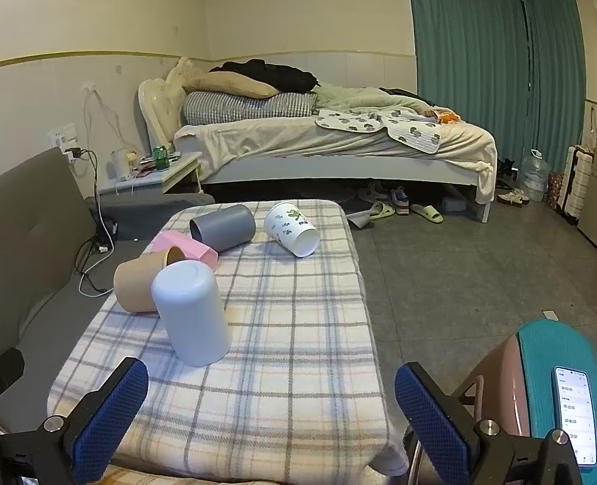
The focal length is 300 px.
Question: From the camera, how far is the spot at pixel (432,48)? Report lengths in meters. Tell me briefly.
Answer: It's 2.46 m away.

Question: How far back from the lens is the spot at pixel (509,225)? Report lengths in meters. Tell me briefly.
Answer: Close to 1.71 m.

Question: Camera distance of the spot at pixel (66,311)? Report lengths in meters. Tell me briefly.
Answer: I'd say 0.67 m.

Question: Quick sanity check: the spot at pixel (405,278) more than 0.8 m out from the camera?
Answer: Yes.

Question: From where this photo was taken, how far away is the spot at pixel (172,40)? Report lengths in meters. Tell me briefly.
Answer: Roughly 1.82 m from the viewpoint.

